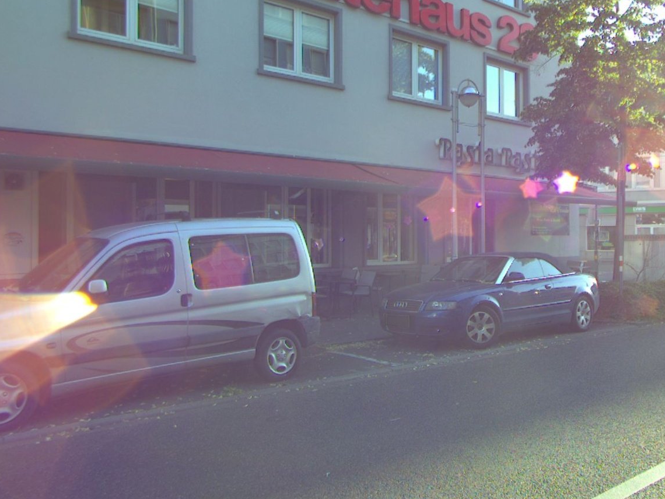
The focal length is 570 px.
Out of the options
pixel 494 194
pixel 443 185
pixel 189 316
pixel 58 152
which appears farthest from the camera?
pixel 494 194

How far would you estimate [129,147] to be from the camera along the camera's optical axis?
909 cm

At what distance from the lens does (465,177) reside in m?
13.6

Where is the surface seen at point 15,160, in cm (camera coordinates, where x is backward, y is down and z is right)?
(-727, -106, -388)

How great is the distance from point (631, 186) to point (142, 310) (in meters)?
41.0

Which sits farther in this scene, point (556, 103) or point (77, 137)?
point (556, 103)

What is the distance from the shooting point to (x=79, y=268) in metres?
5.24

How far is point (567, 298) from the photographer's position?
9.58 m

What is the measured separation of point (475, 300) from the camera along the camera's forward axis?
8270 millimetres

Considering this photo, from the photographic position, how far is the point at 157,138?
401 inches

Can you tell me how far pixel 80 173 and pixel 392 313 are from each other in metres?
5.40

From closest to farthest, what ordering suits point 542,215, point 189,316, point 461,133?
point 189,316, point 461,133, point 542,215

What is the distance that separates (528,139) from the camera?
14.1 m

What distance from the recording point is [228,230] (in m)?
6.08

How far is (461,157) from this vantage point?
14.5m

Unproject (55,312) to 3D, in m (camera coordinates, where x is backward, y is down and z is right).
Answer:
(-5.10, 0.52, -2.36)

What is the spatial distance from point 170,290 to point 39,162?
3.06 m

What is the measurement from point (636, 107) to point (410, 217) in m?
5.63

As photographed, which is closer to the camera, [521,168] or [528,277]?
[528,277]

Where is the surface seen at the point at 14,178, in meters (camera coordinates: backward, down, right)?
(-9.17, -1.07, -4.90)

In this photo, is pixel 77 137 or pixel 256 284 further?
pixel 77 137

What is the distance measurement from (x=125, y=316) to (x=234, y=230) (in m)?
1.46

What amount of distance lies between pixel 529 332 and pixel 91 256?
677 cm
